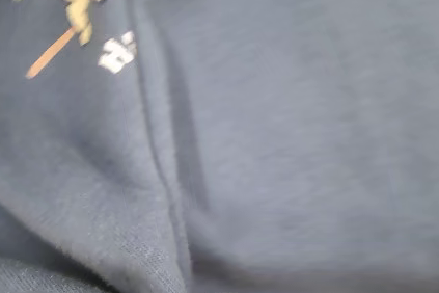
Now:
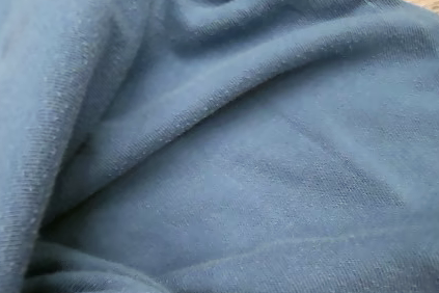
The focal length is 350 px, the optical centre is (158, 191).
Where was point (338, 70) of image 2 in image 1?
out of view
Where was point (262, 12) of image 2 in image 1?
out of view
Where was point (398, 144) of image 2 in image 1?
out of view
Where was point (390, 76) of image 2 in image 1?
out of view
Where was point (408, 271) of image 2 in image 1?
out of view
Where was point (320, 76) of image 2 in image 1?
out of view
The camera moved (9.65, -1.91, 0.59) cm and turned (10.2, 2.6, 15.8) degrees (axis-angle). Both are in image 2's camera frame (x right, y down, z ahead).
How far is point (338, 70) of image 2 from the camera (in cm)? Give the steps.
Same point in image 1: out of view, so can't triangulate
Estimated depth ≈ 12.2 cm
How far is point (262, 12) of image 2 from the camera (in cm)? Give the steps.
Same point in image 1: out of view, so can't triangulate
Estimated depth ≈ 12.6 cm
